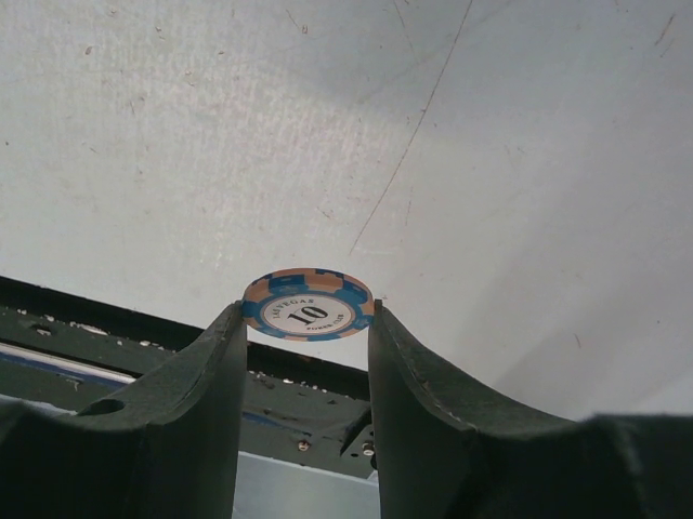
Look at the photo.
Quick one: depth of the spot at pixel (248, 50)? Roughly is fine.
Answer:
18 cm
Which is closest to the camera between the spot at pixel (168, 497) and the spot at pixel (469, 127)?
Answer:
the spot at pixel (168, 497)
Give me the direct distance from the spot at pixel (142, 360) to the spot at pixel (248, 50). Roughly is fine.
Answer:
23 cm
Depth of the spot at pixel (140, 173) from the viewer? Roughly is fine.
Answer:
22 cm
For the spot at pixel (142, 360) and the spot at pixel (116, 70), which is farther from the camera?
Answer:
the spot at pixel (142, 360)
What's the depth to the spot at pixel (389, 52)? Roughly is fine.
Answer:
18 cm
